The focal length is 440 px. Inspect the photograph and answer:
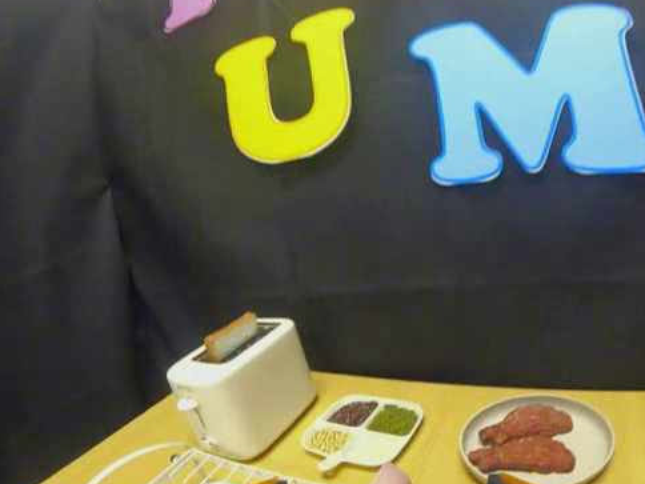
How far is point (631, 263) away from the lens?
1.701ft

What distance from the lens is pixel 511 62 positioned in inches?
22.77

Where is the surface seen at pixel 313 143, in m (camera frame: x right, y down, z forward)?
(-0.020, -0.204, 0.772)

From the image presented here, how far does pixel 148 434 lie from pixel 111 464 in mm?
111

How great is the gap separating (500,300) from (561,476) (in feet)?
1.093

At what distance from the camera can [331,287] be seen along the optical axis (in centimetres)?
79.3

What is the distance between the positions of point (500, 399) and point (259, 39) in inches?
34.52

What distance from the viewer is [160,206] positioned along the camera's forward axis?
3.181ft

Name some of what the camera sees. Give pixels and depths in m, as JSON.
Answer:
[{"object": "glossy white toaster", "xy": [243, 388], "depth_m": 0.565}]

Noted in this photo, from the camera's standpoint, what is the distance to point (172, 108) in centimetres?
93.4

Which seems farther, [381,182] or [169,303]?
[169,303]

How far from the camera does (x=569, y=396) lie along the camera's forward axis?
53.7cm

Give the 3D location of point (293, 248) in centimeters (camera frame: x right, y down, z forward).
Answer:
(-5.4, 1.3, 82.2)

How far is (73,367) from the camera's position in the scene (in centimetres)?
90.1

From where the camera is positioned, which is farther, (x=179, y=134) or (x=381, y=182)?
(x=179, y=134)

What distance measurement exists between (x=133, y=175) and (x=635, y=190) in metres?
1.036

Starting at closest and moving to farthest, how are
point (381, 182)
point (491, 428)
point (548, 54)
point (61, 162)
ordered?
1. point (491, 428)
2. point (548, 54)
3. point (381, 182)
4. point (61, 162)

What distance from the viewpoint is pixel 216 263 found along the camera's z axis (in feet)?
3.026
